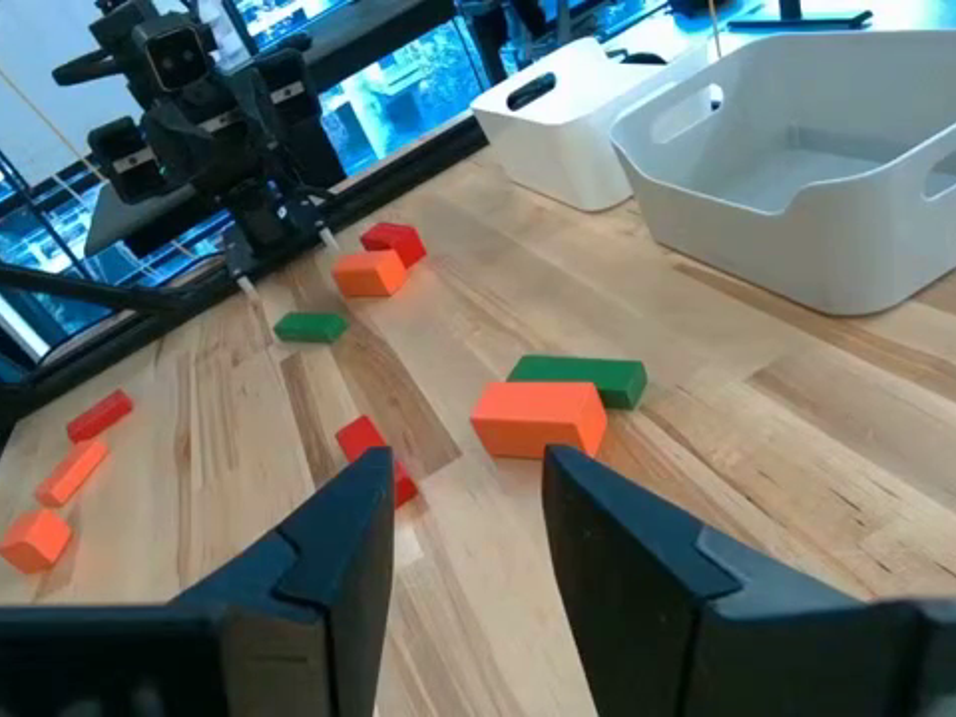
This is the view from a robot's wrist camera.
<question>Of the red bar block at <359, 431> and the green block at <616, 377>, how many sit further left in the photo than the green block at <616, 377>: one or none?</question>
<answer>one</answer>
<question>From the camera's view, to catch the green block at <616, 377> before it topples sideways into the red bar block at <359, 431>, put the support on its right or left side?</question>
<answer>left</answer>
